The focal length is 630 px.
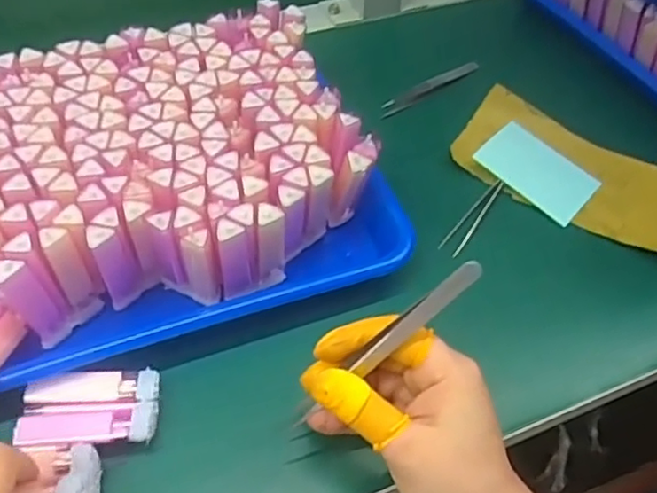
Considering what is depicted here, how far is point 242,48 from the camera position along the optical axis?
17.32 inches

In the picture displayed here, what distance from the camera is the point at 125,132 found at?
0.386 metres

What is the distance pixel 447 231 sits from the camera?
0.432 metres

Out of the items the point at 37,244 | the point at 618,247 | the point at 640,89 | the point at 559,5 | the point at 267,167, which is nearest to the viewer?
the point at 37,244

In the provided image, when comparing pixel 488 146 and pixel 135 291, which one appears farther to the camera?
pixel 488 146

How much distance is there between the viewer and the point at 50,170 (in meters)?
0.363

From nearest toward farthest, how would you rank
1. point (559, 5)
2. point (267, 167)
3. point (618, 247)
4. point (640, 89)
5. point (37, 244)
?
point (37, 244), point (267, 167), point (618, 247), point (640, 89), point (559, 5)

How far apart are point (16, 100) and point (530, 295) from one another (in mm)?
347

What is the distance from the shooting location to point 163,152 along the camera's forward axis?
14.81 inches

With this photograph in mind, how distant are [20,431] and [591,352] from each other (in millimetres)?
328

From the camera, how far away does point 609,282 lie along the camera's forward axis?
0.415 meters

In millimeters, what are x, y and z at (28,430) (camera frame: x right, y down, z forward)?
(-154, 94, 329)

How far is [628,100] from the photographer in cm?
52.9

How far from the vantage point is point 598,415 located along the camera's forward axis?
0.830m

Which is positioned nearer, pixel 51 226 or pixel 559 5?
pixel 51 226

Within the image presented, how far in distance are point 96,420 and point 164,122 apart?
178 mm

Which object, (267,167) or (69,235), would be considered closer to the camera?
(69,235)

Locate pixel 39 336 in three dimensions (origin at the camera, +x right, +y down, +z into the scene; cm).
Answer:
(-16.4, 5.1, 36.4)

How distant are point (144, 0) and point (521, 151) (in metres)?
1.082

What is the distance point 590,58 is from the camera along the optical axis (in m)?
0.556

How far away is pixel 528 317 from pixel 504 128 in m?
0.161

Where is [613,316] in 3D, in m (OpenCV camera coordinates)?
(0.183, 0.045, 0.401)

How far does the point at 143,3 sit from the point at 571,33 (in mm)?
1010
